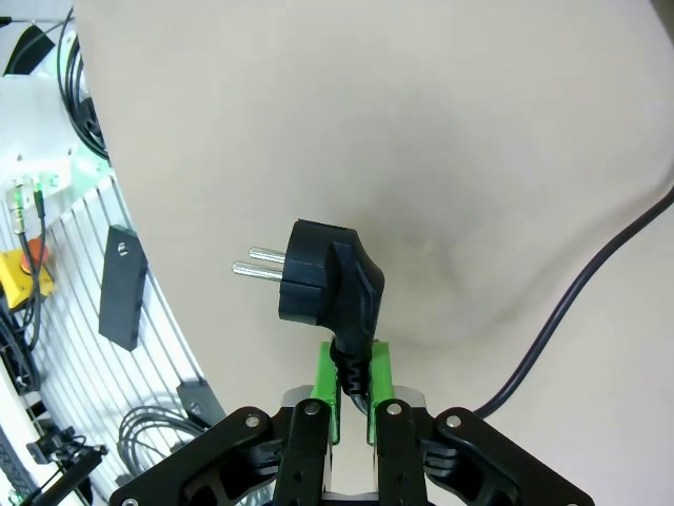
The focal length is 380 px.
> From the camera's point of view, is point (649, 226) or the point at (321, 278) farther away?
point (649, 226)
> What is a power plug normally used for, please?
It is used to connect an electrical device to a wall socket for power.
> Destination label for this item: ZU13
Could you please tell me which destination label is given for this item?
The label is ZU13.
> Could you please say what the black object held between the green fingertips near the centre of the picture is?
It is a black power plug with two metal pins.
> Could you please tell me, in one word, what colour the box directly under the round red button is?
Yellow
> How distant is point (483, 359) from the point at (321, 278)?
about 0.146 metres
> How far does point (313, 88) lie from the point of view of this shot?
about 0.202 metres
